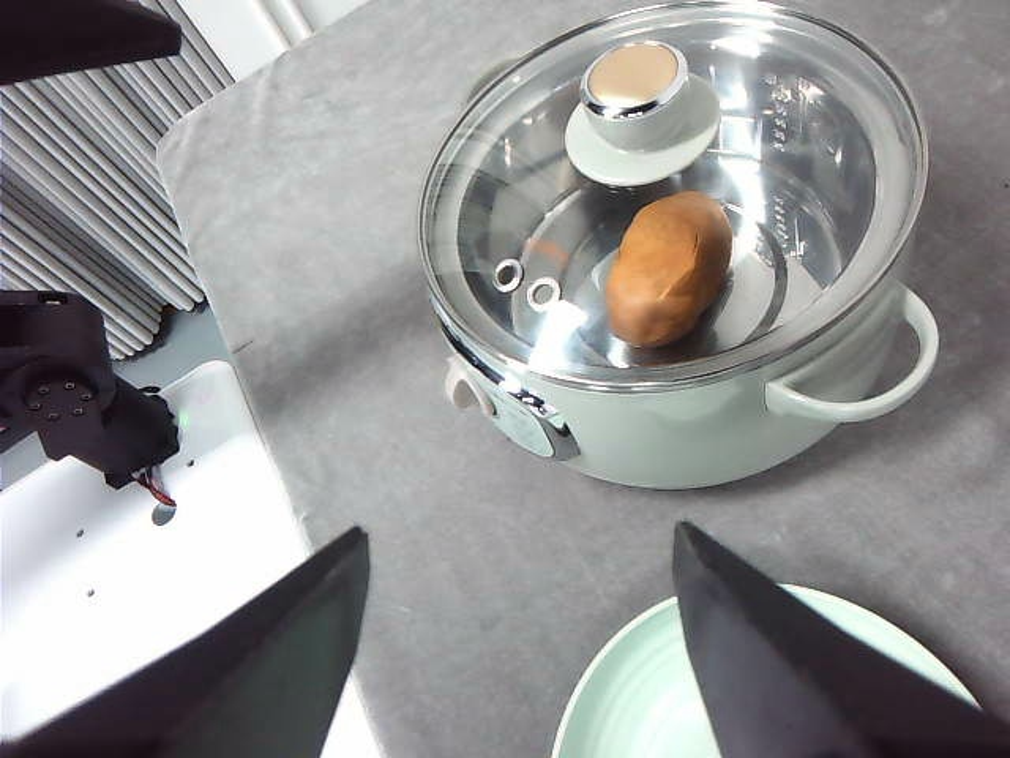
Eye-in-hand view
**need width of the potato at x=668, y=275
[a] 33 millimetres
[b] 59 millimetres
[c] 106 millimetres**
b

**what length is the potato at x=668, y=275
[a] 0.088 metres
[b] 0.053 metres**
a

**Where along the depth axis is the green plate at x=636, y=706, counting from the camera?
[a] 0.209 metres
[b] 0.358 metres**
b

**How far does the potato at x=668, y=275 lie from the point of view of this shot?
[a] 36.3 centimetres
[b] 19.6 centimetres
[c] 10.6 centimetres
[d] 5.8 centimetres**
a

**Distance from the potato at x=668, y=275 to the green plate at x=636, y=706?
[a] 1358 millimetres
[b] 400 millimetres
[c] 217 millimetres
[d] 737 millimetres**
c

